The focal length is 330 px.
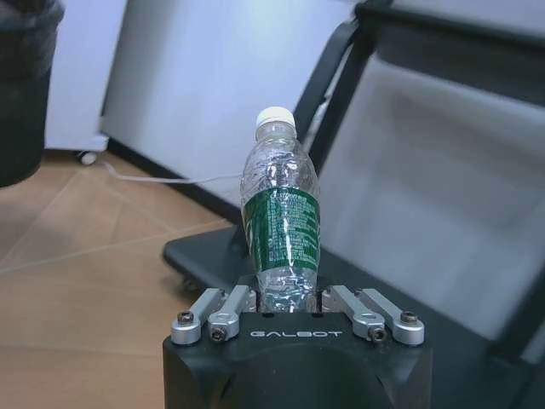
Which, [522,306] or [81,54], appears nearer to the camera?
[522,306]

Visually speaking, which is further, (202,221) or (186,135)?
(186,135)

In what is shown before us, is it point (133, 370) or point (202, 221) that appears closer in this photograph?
point (133, 370)

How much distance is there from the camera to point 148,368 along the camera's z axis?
1.488 ft

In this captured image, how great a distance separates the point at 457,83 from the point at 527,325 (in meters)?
0.495

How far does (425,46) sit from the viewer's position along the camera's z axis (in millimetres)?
575

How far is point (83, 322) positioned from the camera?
484mm

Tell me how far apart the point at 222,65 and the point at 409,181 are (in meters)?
0.640

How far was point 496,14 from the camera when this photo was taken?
0.696 metres

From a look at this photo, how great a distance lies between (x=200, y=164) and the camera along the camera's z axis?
1.086 m

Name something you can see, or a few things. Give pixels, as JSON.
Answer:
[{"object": "white cap", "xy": [277, 118]}]

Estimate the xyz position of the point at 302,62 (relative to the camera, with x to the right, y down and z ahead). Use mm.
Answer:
(98, -394, 898)

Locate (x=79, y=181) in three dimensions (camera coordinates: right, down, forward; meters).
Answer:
(-0.523, -0.074, 0.930)

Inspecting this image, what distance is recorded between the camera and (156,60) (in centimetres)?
112.7

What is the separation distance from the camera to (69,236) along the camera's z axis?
0.670 meters

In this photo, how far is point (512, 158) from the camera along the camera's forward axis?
707 mm

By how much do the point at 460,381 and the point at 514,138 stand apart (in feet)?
1.668

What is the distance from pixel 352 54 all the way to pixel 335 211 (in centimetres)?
38.6
